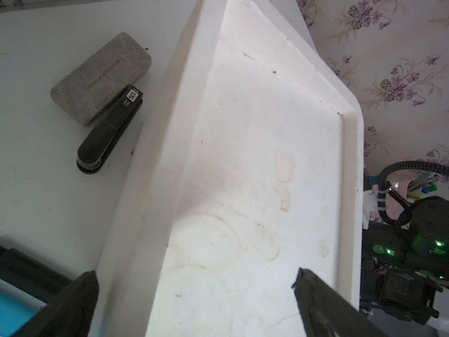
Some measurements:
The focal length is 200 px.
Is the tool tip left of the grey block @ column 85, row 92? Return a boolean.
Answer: False
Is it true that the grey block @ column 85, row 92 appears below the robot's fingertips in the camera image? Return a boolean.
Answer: False
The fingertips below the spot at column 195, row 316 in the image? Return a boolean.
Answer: False
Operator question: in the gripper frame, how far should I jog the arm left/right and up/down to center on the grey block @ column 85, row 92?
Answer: 172 mm left, 40 mm up
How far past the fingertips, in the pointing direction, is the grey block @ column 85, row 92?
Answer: 262 mm
